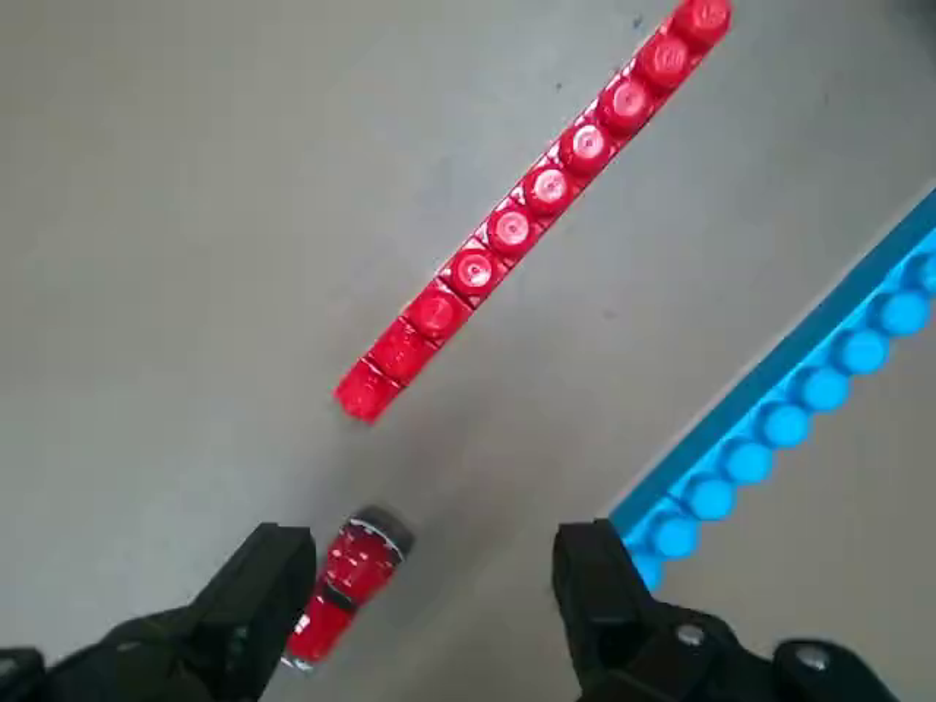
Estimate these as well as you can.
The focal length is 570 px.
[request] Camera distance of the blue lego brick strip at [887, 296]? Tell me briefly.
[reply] Estimated at 33.6 cm.
